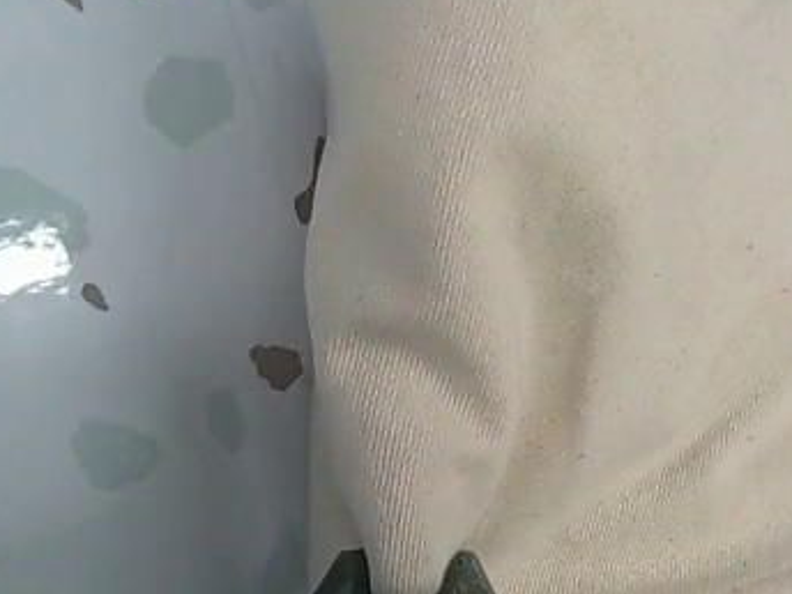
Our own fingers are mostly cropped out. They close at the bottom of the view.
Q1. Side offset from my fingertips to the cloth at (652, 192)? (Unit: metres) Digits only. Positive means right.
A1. 0.039

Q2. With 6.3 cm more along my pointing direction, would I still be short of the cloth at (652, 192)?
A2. no

